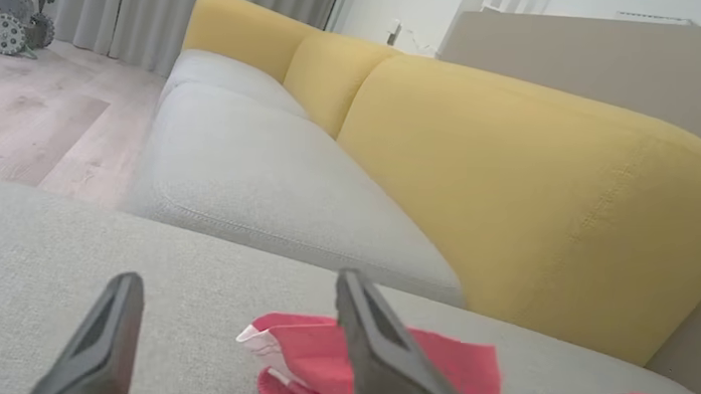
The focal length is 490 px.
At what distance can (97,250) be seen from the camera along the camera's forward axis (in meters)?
0.384

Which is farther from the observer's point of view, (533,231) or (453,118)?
(453,118)

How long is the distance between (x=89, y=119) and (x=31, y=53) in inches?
41.45

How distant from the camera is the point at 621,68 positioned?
1.277m

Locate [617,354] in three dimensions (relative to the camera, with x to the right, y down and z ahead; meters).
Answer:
(0.434, 0.264, 0.899)

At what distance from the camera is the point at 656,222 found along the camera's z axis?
31.97 inches

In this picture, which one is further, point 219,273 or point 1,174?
point 1,174

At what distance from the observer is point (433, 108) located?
1.285 metres

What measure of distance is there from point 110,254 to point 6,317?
0.123 meters

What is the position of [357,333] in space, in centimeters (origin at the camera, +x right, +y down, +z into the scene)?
(0.1, 2.5, 9.0)

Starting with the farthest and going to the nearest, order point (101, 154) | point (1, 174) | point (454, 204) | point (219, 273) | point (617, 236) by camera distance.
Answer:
point (101, 154) → point (1, 174) → point (454, 204) → point (617, 236) → point (219, 273)

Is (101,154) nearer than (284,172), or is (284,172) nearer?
(284,172)

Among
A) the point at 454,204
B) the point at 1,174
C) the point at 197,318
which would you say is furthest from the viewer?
the point at 1,174

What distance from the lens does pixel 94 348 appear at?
0.075 meters

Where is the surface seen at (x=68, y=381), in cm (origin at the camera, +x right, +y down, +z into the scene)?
(-4.3, 2.8, 6.6)

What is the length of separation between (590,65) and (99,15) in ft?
10.388

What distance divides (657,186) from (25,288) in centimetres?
81.9

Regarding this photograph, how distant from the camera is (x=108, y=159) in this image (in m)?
1.609

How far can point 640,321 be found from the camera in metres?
0.880

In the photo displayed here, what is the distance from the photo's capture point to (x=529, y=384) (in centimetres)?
49.5

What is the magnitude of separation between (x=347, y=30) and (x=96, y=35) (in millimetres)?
1765

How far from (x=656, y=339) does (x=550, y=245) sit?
271mm

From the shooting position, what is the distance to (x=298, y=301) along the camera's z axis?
44.9cm
